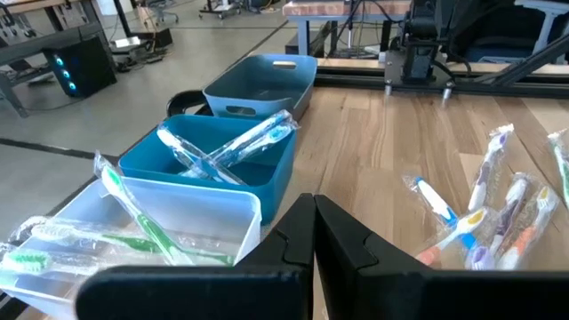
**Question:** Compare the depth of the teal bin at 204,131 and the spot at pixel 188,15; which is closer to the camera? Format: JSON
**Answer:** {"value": "teal bin at 204,131"}

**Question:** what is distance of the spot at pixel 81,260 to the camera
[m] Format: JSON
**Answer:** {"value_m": 0.24}

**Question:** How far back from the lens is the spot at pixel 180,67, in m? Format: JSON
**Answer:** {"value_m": 3.55}

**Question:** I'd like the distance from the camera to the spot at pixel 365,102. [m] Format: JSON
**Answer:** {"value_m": 0.55}

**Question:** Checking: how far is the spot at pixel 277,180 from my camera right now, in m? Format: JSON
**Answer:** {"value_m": 0.30}

